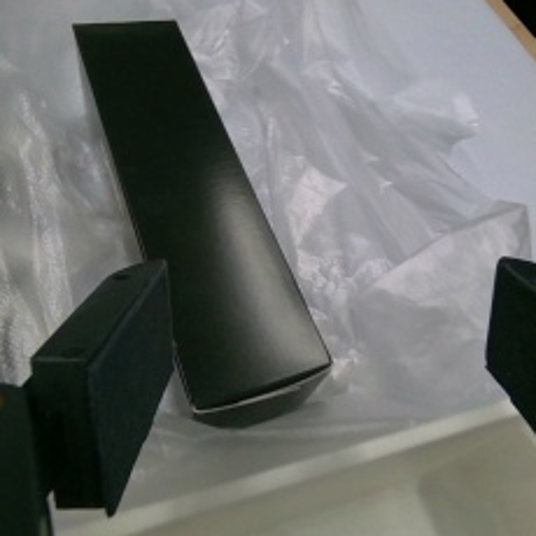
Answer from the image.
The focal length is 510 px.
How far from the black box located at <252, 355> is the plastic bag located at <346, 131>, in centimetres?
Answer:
15.4
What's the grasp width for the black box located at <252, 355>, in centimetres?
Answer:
4.5
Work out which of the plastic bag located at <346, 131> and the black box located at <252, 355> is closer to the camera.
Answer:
black box
